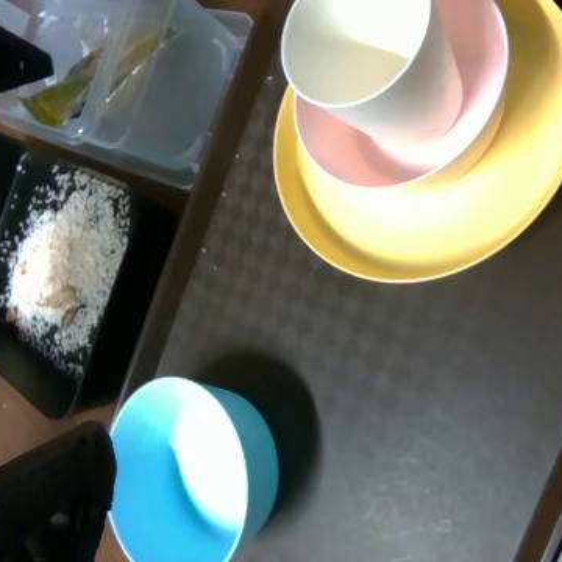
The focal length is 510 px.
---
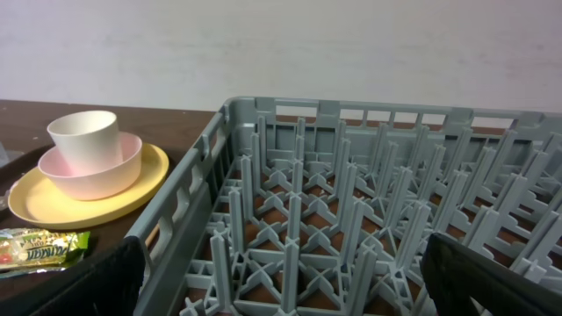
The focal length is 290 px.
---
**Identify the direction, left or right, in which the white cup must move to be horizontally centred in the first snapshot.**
Left.

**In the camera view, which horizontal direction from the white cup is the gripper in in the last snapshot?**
Right.

